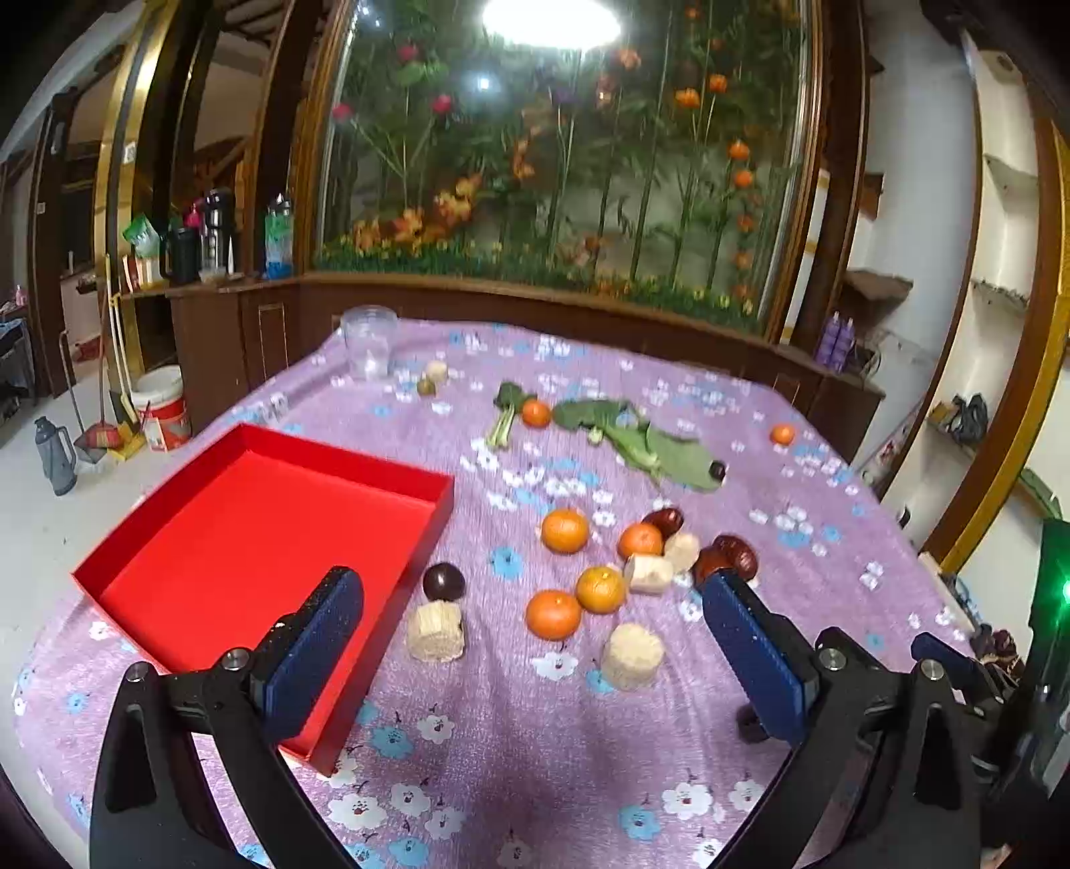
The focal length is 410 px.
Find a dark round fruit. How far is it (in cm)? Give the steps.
Location: (443, 583)
Endpoints: (422, 581), (465, 581)
Size in the image = 465 − 422 = 43 px
True size ≈ 2.7 cm
Depth = focal length × true size / size in the image = 410 × 2.7 / 43 = 25.7 cm
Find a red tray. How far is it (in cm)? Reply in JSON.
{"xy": [228, 547], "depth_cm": 24.4}
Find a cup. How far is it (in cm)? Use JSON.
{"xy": [369, 327], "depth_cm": 47.7}
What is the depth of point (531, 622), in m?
0.235
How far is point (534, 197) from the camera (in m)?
1.195
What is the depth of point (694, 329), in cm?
134.4
